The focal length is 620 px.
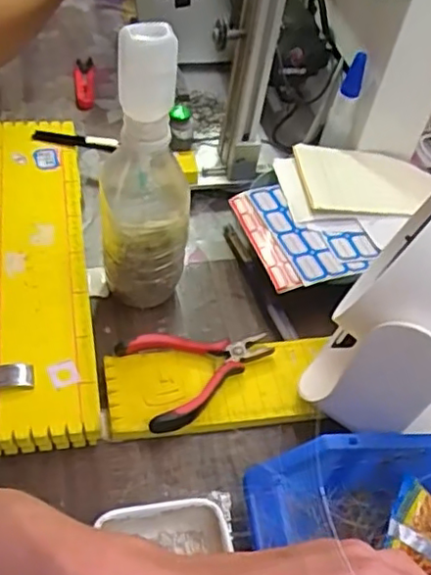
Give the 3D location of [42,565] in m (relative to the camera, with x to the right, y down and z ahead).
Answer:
(-0.060, 0.097, 0.206)

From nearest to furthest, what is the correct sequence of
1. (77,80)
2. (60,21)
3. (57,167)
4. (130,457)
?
1. (130,457)
2. (57,167)
3. (77,80)
4. (60,21)

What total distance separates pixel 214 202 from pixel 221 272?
0.296 ft

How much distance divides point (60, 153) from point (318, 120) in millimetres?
251

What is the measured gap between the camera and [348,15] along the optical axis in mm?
581

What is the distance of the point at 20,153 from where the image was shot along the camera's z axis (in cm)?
58.6

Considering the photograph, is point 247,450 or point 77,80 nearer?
point 247,450

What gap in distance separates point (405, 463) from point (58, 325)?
26.3cm

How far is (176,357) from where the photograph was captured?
466 millimetres

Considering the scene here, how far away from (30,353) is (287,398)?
0.624 ft

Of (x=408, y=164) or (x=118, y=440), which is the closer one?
(x=118, y=440)

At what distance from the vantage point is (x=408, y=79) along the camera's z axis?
1.816 feet

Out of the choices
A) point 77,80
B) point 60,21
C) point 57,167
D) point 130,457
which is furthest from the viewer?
point 60,21

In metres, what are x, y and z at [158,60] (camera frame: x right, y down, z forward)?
(-0.034, -0.131, 0.367)

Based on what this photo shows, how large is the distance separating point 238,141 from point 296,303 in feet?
0.534

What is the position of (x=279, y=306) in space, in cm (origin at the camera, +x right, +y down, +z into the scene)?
(5.3, 1.6, 51.5)

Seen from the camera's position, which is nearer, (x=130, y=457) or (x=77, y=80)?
(x=130, y=457)

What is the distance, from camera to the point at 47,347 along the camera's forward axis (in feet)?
1.457

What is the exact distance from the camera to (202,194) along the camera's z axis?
605 mm

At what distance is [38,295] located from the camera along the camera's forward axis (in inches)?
18.87

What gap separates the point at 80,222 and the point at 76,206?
16 mm

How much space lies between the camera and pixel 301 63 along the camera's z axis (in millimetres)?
622

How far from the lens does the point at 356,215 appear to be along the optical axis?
548 mm
